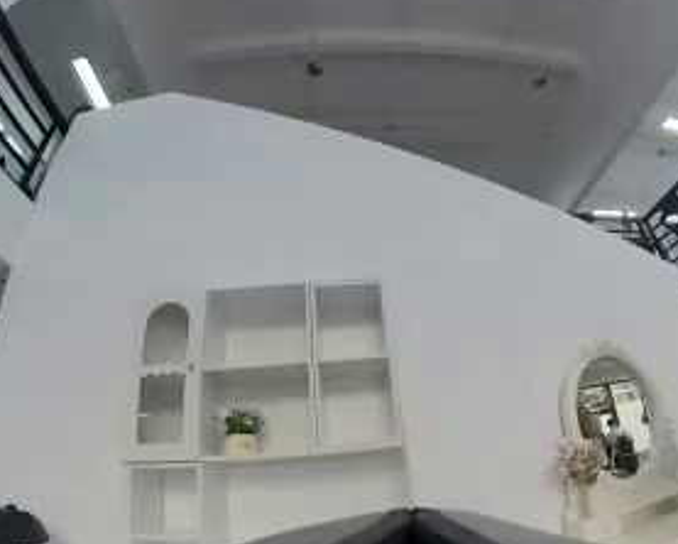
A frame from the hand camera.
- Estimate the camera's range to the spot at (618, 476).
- Looking through the camera, the spot at (618, 476) is about 45.2 in away.
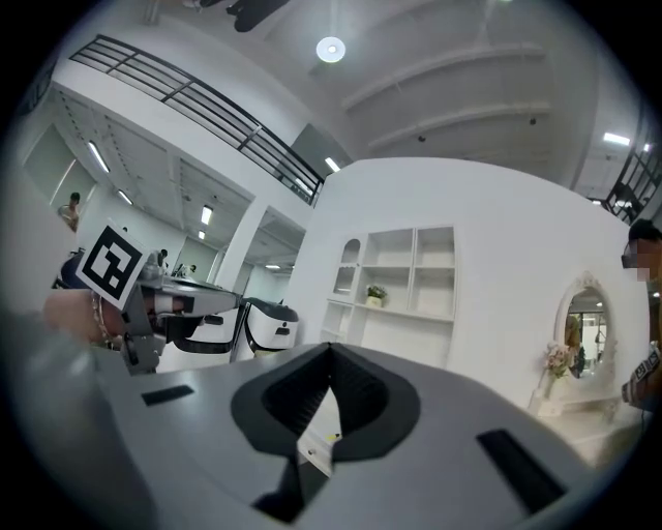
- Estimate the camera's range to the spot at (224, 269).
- Looking through the camera, the spot at (224, 269) is about 66.8 in away.
